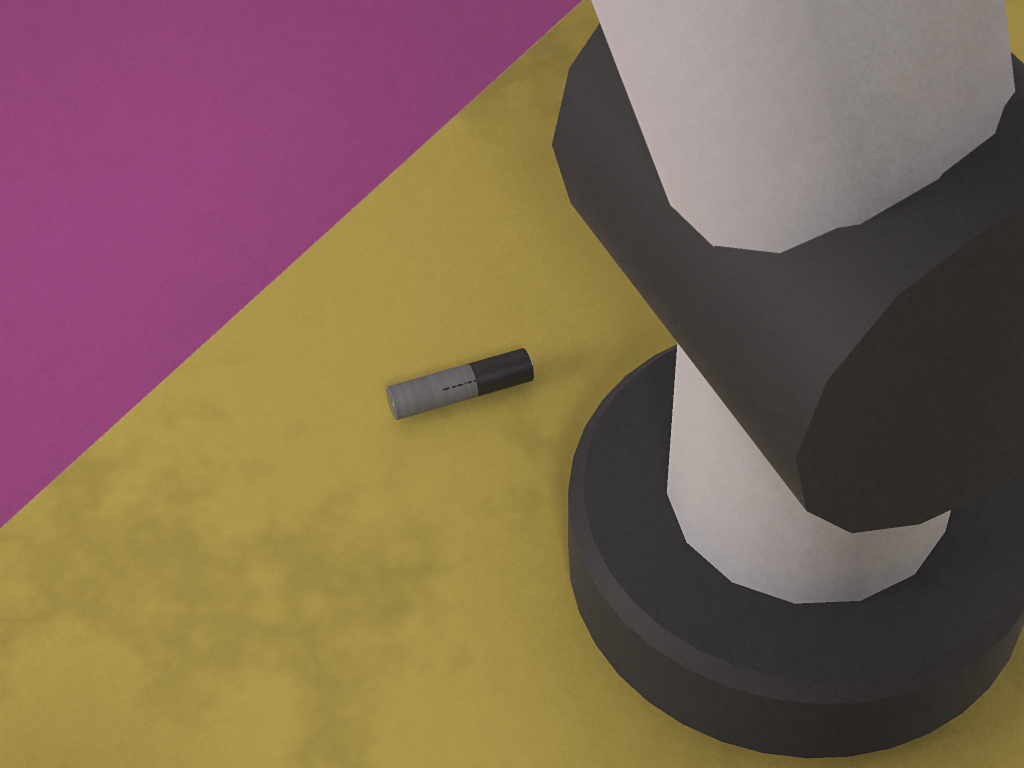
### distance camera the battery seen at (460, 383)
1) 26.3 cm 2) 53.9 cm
2) 53.9 cm

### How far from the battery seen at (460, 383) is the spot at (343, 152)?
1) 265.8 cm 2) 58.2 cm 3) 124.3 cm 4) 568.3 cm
3) 124.3 cm

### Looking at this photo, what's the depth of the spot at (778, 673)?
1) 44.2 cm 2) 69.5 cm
1) 44.2 cm

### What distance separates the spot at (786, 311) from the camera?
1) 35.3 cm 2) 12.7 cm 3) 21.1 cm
1) 35.3 cm

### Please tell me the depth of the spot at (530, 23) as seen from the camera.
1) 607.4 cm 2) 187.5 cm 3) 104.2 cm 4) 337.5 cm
2) 187.5 cm

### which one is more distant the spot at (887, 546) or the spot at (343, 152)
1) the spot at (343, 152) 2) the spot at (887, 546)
1) the spot at (343, 152)

